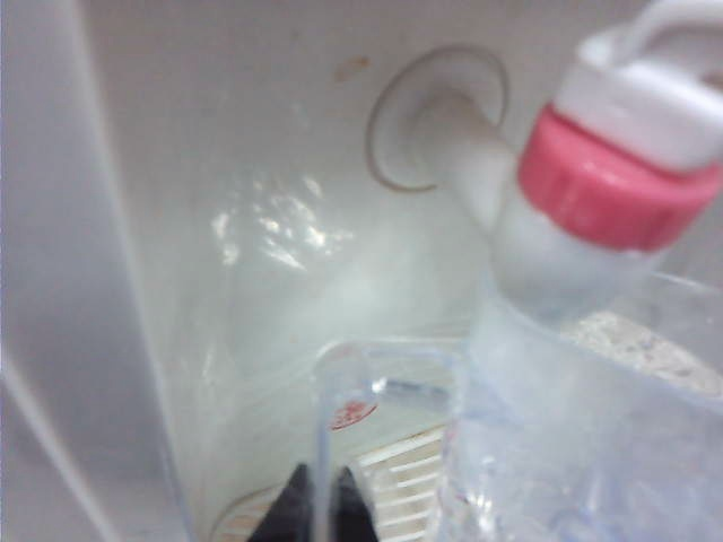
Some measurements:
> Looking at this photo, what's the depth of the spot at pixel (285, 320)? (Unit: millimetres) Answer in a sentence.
From where the picture was taken, the spot at pixel (285, 320) is about 101 mm away.
